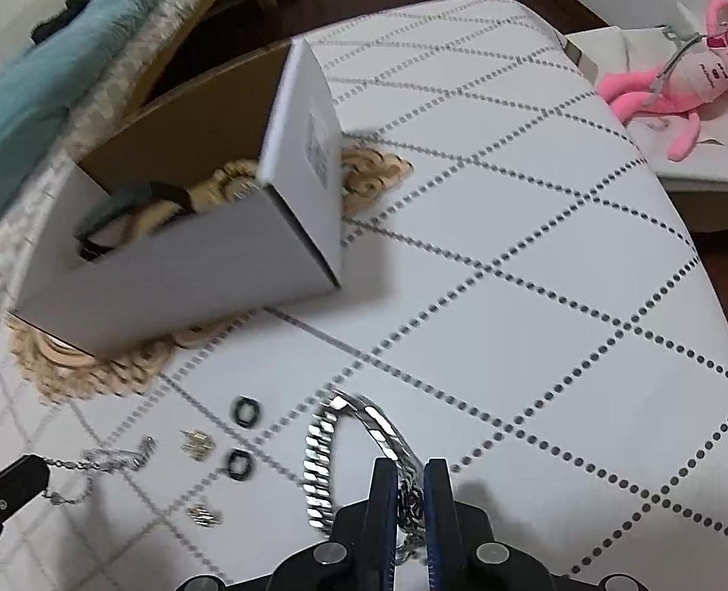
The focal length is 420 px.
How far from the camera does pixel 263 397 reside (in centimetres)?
17.6

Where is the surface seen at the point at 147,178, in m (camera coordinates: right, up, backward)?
(-0.151, 0.086, -0.257)

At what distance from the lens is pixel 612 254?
157 mm

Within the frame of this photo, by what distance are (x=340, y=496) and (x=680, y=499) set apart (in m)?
0.129

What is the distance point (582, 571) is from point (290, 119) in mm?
198

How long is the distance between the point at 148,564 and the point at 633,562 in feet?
0.699

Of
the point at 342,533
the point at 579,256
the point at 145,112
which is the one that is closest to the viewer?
the point at 342,533

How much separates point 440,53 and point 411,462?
27.5 centimetres

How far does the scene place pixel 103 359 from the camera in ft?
0.736

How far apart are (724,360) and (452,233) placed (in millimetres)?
131

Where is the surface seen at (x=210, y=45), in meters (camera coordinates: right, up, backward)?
(-0.759, 1.233, -1.667)

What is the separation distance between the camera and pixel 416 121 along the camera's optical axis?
23.3 cm

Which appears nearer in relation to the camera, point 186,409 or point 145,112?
point 186,409

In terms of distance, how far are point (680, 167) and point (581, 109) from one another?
384 mm

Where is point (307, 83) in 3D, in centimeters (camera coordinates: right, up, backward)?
(-2.9, 10.2, -18.2)

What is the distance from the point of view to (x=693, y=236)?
0.568 metres

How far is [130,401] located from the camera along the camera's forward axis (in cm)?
20.1

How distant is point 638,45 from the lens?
0.560 metres

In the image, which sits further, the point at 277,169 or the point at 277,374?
the point at 277,374

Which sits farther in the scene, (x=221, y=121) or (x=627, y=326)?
(x=221, y=121)

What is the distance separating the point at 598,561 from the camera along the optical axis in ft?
0.342

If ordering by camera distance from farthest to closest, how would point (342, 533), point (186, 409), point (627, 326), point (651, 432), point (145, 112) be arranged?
point (145, 112)
point (186, 409)
point (627, 326)
point (651, 432)
point (342, 533)

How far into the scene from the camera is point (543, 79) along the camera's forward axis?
225mm
